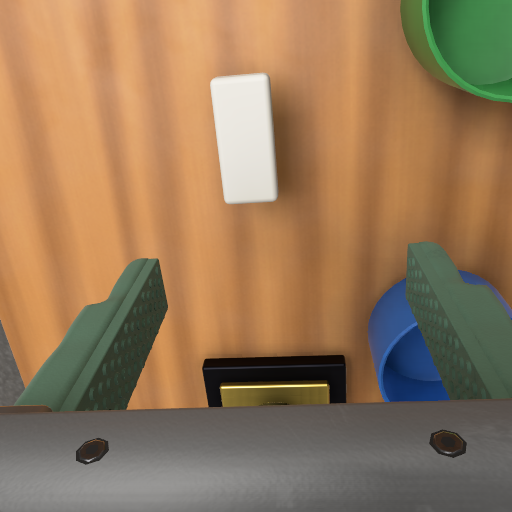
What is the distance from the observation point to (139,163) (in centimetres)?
29.1

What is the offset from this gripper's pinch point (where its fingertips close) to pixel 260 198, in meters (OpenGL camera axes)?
(-0.007, 0.036, -0.083)

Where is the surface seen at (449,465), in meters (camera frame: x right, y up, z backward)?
(0.025, -0.027, -0.063)

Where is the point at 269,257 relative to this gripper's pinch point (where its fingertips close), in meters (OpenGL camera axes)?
(0.000, 0.006, -0.148)

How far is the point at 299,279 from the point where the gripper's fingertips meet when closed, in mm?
154

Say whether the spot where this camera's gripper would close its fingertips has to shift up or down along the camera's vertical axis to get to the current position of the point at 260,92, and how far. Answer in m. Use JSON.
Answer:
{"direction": "up", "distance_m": 0.083}

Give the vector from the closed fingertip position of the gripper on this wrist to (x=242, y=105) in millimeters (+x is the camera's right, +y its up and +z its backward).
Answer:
(-15, 78, -64)

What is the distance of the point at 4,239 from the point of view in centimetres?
32.0

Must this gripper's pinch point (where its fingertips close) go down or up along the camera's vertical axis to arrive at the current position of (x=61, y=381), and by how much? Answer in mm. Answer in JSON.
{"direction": "down", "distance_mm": 20}

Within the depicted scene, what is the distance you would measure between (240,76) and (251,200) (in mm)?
60

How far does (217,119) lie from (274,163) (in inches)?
1.36

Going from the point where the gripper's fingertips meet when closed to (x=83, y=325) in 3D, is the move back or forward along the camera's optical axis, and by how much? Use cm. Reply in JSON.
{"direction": "back", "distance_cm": 3.7}

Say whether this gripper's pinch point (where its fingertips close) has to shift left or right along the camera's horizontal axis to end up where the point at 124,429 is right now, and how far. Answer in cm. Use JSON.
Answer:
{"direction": "left", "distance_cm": 2.9}

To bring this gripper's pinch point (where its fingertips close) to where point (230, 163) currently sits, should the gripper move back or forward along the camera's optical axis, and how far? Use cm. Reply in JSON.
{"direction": "forward", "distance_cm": 7.6}

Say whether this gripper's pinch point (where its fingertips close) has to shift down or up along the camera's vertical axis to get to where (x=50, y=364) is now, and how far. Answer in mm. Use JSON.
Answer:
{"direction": "down", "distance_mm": 18}

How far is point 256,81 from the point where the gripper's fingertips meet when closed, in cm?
10.5

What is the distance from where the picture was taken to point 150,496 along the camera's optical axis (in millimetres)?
63

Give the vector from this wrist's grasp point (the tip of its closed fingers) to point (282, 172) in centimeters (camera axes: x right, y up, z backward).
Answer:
(0.7, 5.6, -12.3)

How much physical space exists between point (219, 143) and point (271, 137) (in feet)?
0.084

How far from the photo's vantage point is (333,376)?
33.3cm
